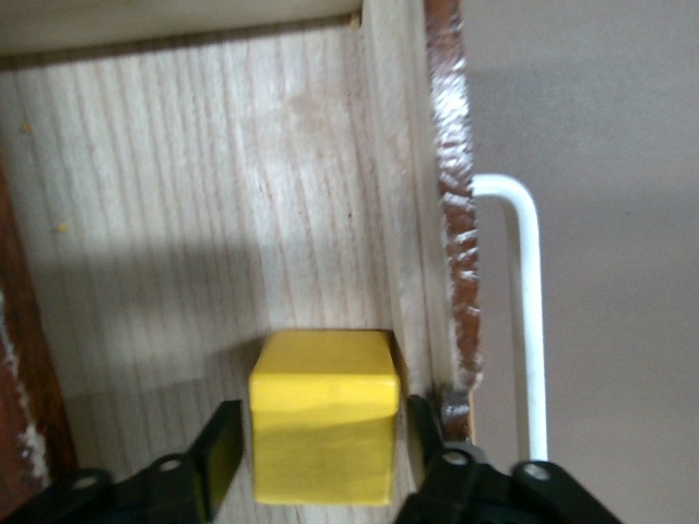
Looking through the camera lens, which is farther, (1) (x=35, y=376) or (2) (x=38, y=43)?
(2) (x=38, y=43)

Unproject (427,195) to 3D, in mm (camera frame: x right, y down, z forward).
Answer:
(22, -20, 126)

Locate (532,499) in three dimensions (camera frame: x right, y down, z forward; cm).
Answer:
(4.1, 5.4, 9.6)

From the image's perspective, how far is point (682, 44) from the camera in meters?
0.270

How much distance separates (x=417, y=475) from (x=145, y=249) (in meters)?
0.141

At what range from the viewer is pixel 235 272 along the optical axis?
0.184 metres

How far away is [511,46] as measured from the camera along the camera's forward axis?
274 millimetres

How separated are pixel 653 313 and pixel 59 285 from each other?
36.5 centimetres

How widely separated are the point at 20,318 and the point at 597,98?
1.068 ft

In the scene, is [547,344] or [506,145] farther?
[547,344]

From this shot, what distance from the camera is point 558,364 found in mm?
309

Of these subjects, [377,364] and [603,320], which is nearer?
[377,364]

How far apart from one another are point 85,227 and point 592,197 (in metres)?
0.301

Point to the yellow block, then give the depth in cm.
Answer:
[324, 415], 13.9 cm

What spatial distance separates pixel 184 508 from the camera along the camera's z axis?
0.088 metres

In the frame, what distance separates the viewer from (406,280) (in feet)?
0.482

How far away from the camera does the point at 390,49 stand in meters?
0.134

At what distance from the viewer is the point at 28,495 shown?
0.114 meters

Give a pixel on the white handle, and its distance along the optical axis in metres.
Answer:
(525,318), 0.163 metres
